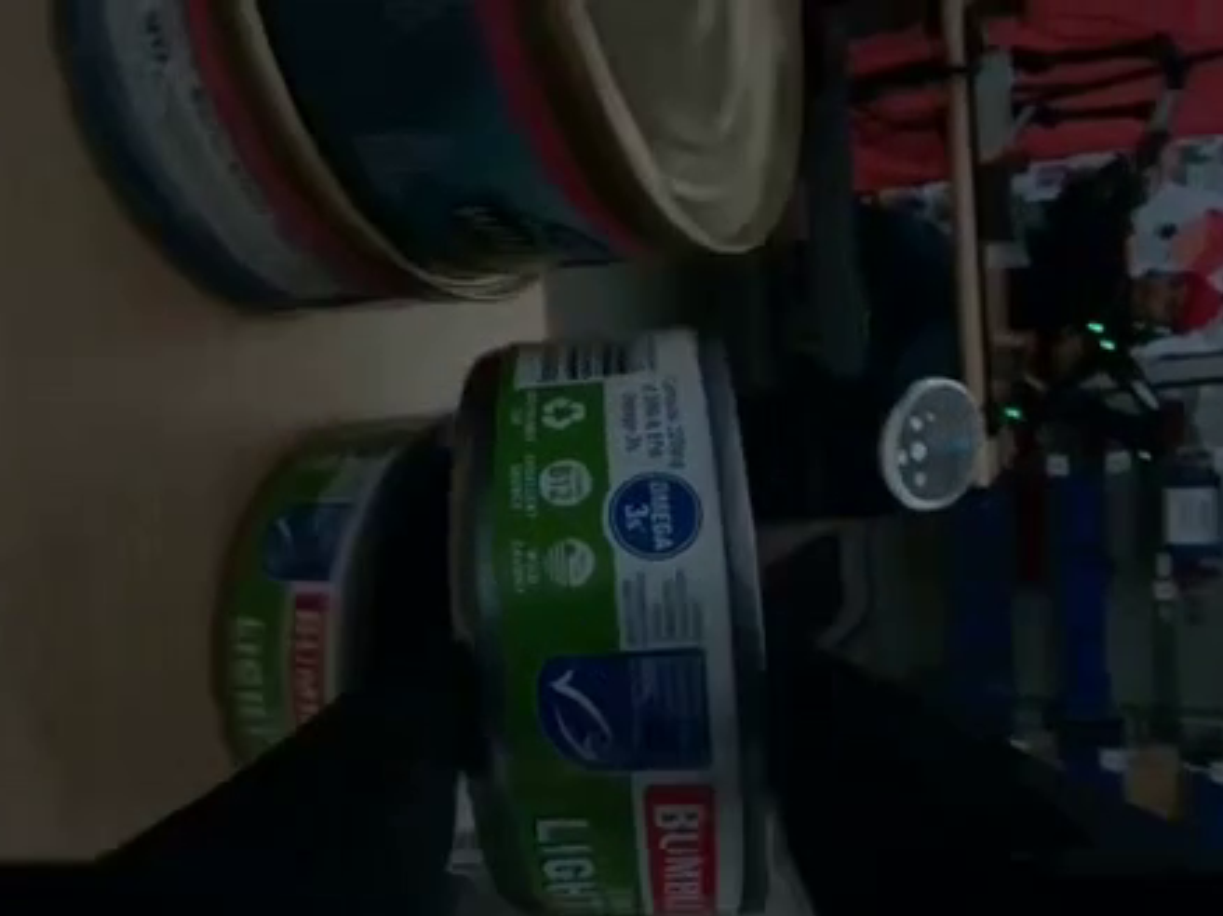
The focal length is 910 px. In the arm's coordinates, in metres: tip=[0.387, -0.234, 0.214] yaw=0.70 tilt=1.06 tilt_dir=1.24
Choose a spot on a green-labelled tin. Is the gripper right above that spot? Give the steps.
Green-labelled tin: at (610, 629)
Going straight down, the gripper lands at: (309, 648)
Gap right in the picture ~ -0.013 m (as if seen from straight overhead; perspective puts the point's pixel right of the landing spot)
Gap up in the picture ~ 0.005 m
Picture right, in the arm's axes = (cos(yaw), sin(yaw)) = (cos(0.70), sin(0.70)) = (0.765, 0.644)
Picture up, in the arm's axes = (-sin(yaw), cos(yaw)) = (-0.644, 0.765)
Move = gap right * picture right + gap up * picture up = -0.013 * (0.765, 0.644) + 0.005 * (-0.644, 0.765) = (-0.013, -0.005) m
Goal = tip + move = (0.387, -0.234) + (-0.013, -0.005) = (0.374, -0.239) m
Distance to move = sqrt((-0.013)**2 + (-0.005)**2) = 0.014 m
Lined up (within 0.02 m)? 0.014 < 0.02, so yes
